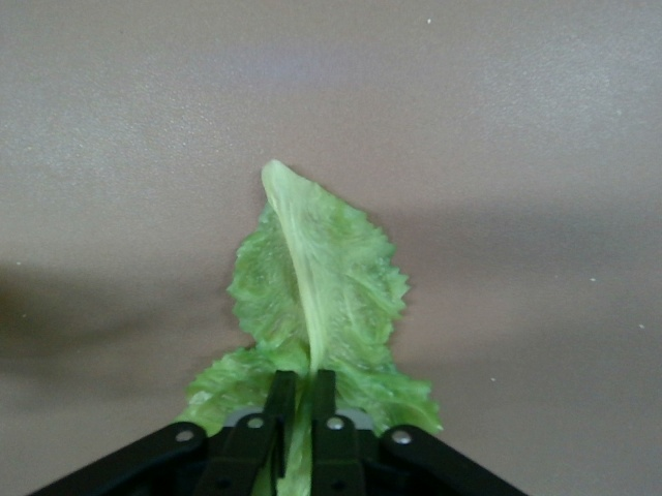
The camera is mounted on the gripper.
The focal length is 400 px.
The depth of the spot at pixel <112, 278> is 16.1 cm.
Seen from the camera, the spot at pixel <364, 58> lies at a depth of 14.7 cm.
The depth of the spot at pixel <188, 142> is 15.2 cm.
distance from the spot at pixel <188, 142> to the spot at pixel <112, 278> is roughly 6.3 cm
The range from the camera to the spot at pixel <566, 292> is 16.2 cm.
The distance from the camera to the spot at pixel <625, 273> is 16.0 cm.
